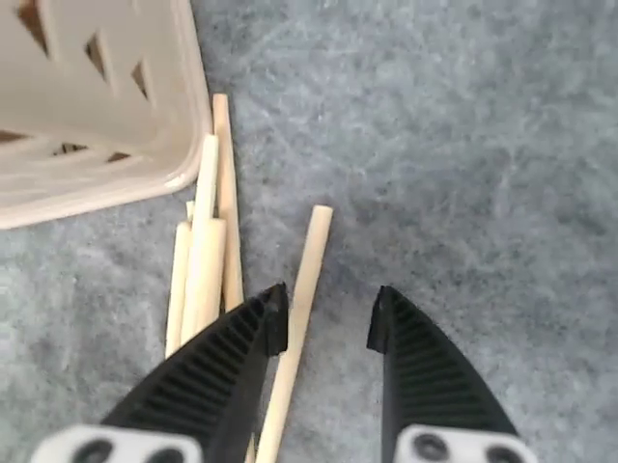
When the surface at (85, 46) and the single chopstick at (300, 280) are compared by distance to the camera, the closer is the surface at (85, 46).
